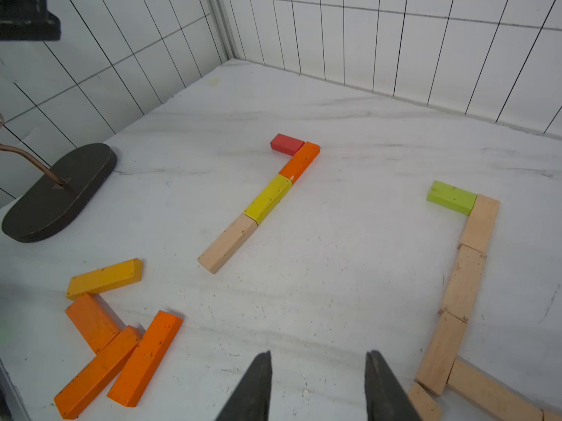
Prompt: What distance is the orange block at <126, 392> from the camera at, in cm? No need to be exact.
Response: 27 cm

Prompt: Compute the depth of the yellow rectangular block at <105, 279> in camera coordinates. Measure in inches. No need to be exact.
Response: 14 in

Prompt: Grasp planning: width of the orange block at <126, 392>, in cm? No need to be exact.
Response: 3 cm

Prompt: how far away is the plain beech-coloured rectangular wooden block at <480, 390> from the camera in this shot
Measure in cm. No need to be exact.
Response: 24 cm

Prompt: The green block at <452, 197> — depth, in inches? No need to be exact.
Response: 15 in

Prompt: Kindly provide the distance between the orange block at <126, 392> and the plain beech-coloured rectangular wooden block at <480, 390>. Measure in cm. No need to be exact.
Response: 35 cm

